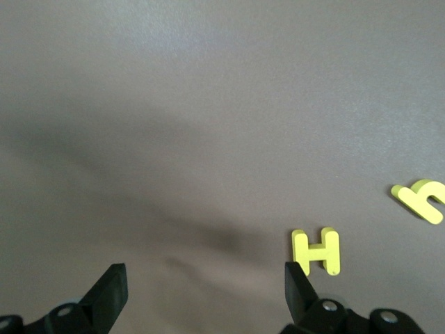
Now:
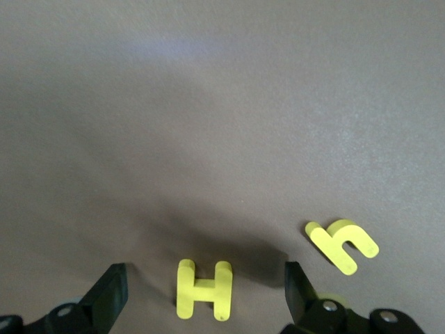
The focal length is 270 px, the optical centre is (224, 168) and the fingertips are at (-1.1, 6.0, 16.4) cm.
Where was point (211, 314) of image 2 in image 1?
[324, 270]
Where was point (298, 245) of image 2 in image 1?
[387, 205]
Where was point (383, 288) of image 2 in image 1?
out of view
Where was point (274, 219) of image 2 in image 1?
[363, 187]
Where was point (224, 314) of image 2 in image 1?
[336, 269]
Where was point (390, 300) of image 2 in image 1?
out of view
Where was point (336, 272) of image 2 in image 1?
[423, 224]
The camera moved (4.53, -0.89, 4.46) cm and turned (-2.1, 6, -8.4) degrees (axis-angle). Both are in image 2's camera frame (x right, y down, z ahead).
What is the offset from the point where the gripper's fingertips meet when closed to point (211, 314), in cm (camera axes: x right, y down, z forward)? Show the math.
Match in image 1: (324, 270)
Lens distortion: small
Corrected for the turn = (324, 270) rotated by (2.1, -6, 8.4) degrees = (278, 267)
Disparity in x = 278 - 211 = 67 px
Pixels from centre = 278 - 224 = 54 px
Depth = (focal length × move right - pixels from centre × move ahead) / disparity = (270 × 4.53 - 54 × 4.46) / 67 = (1223.1 - 240.84) / 67 = 982.26 / 67 = 14.7 cm
Right of the camera = (x - centre x) × depth / focal length = (211 - 224) × 14.7 / 270 = -0.7 cm
Down from the camera = (y - centre y) × depth / focal length = (314 - 168) × 14.7 / 270 = 7.9 cm
From the fingertips = (right, down, depth) - fingertips = (-0.7, 7.9, 14.7) - (-1.1, 6.0, 16.4) = (0.4, 1.9, -1.7) cm
Between the fingers? no
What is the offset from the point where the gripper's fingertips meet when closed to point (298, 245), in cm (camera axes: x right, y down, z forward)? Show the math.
Match in image 1: (387, 205)
Lens distortion: small
Corrected for the turn = (387, 205) rotated by (2.1, -6, 8.4) degrees = (344, 213)
Disparity in x = 344 - 298 = 46 px
Pixels from centre = 344 - 224 = 120 px
Depth = (focal length × move right - pixels from centre × move ahead) / disparity = (270 × 4.53 - 120 × 4.46) / 46 = (1223.1 - 535.2) / 46 = 687.9 / 46 = 15.0 cm
Right of the camera = (x - centre x) × depth / focal length = (298 - 224) × 15.0 / 270 = 4.1 cm
Down from the camera = (y - centre y) × depth / focal length = (245 - 168) × 15.0 / 270 = 4.3 cm
From the fingertips = (right, down, depth) - fingertips = (4.1, 4.3, 15.0) - (-1.1, 6.0, 16.4) = (5.2, -1.7, -1.4) cm
Between the fingers? no
